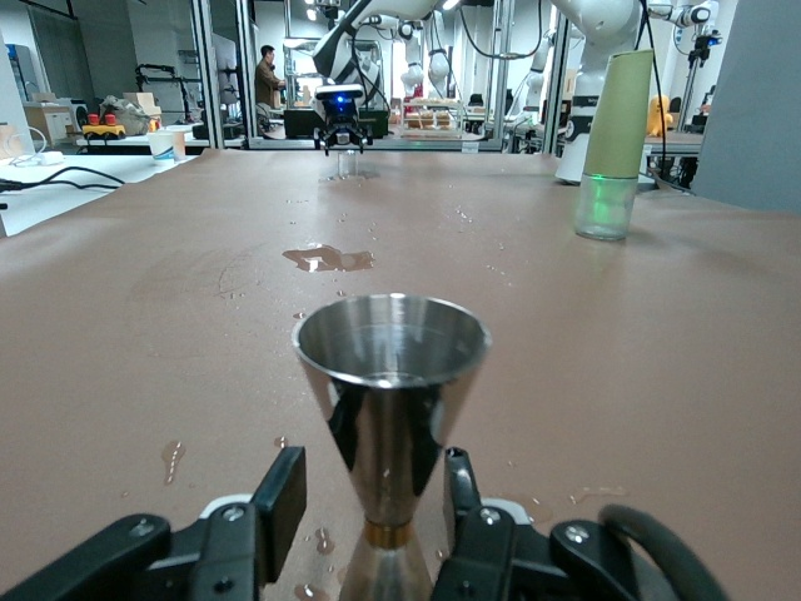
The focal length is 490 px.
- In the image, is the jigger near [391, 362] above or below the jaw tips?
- above
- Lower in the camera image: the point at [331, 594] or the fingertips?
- the point at [331, 594]
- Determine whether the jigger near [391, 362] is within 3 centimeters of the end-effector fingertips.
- no
